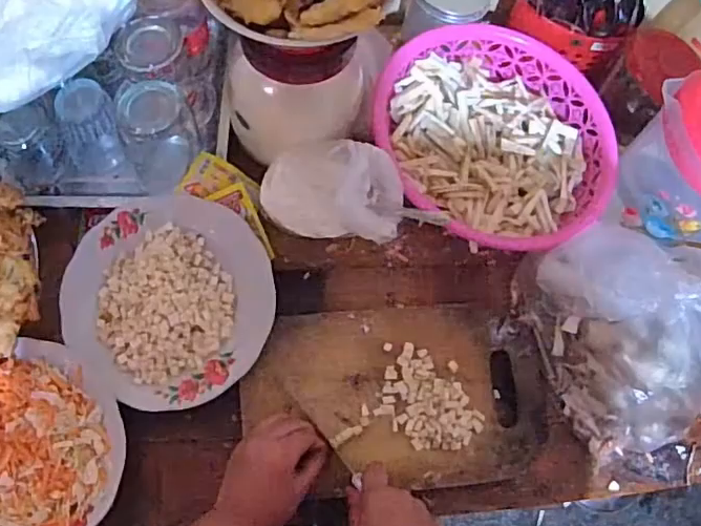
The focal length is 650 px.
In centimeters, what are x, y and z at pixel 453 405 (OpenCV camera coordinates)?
(10.1, 13.6, 61.2)

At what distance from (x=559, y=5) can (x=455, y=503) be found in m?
0.57

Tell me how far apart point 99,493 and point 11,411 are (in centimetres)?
11.8

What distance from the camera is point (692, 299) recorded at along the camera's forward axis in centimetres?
45.4

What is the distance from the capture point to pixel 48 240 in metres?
0.64

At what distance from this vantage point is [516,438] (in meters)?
0.61

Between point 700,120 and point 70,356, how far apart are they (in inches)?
24.83

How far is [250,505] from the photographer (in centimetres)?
49.1

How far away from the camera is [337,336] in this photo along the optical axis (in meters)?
0.63

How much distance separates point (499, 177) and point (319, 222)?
20.3 centimetres

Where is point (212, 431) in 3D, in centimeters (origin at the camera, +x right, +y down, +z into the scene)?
(-13.2, 16.2, 59.8)

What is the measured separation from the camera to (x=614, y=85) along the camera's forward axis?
701mm

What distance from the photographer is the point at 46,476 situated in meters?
0.54

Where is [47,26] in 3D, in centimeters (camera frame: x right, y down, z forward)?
(-26.0, -21.6, 50.2)

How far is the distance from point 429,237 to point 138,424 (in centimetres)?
35.3

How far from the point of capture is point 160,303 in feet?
1.95

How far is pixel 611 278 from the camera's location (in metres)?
0.51

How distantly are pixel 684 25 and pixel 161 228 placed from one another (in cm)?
71.4
